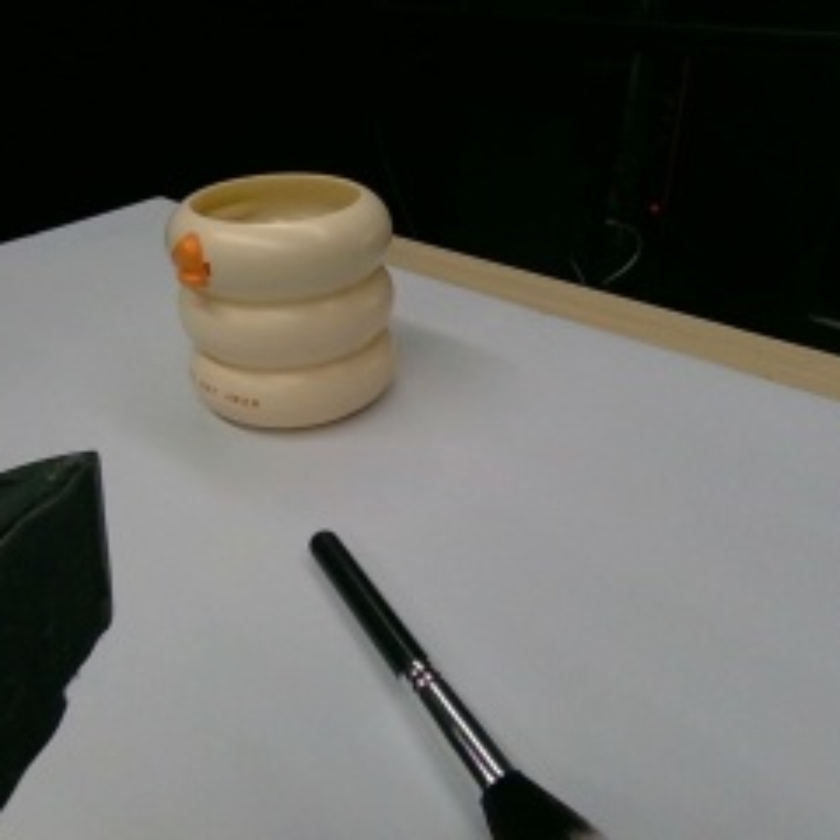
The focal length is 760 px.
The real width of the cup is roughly 97 mm.
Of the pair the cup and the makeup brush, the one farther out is the cup.
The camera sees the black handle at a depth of 237 mm.
